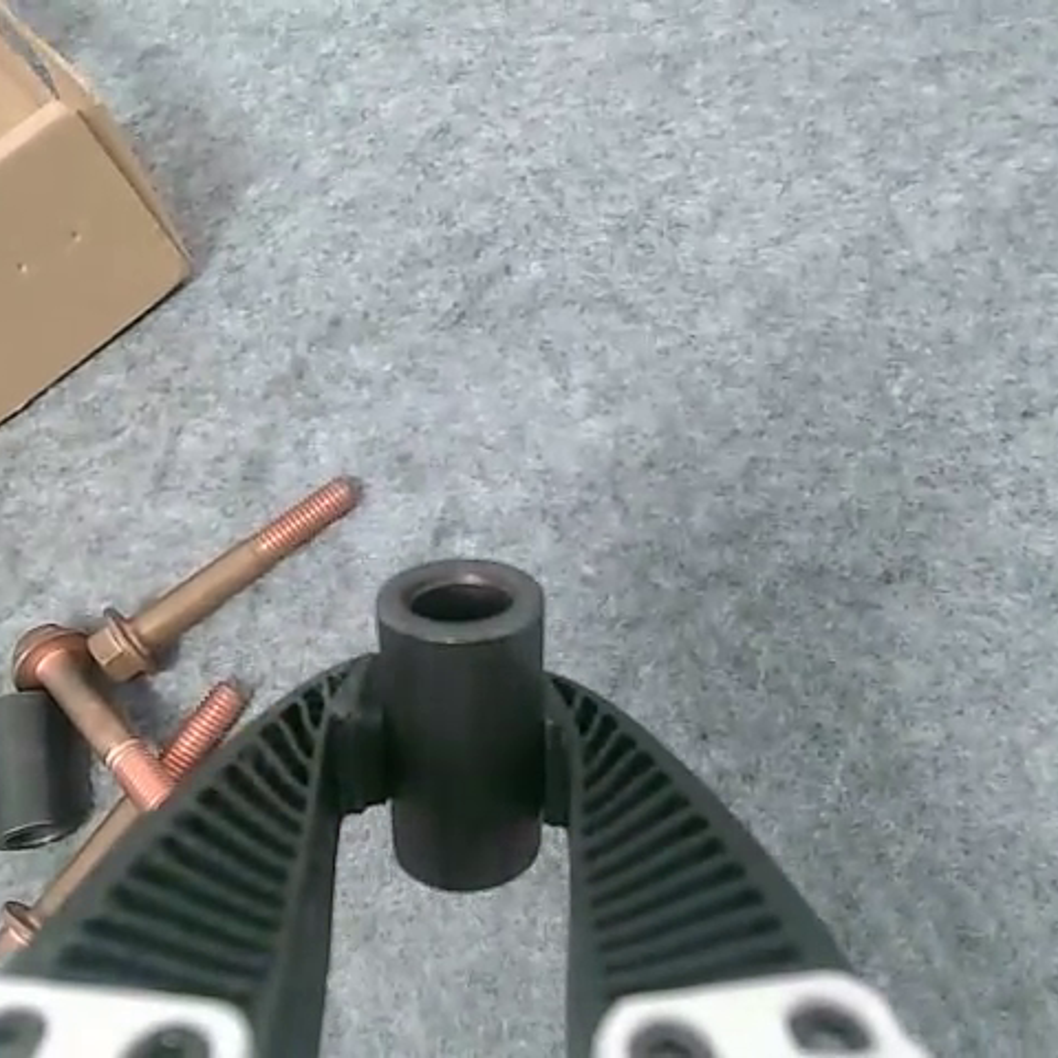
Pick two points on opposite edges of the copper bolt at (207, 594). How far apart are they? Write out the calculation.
True span ≈ 7.0 cm
Edge pixels: (95, 660), (343, 517)
Apparent span = √((343 − 95)² + (660 − 517)²) = 286 px
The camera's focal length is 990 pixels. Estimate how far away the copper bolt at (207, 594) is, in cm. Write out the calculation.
Distance from the camera = focal length × true span ÷ apparent span = 990 × 7.0 ÷ 286 = 24.2 cm
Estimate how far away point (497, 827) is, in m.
0.121
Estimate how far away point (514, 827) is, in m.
0.123
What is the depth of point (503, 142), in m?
0.312
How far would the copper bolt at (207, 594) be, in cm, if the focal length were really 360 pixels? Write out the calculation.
Distance from the camera = focal length × true span ÷ apparent span = 360 × 7.0 ÷ 286 = 8.8 cm
